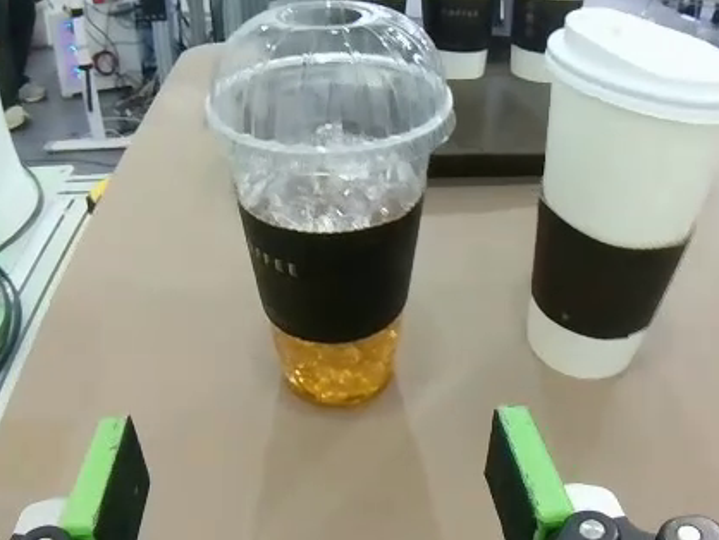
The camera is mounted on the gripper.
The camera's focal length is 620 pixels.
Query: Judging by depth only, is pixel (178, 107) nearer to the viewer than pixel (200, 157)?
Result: No
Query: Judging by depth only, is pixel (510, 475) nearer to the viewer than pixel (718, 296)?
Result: Yes
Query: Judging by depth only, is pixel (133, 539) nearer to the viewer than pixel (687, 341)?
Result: Yes
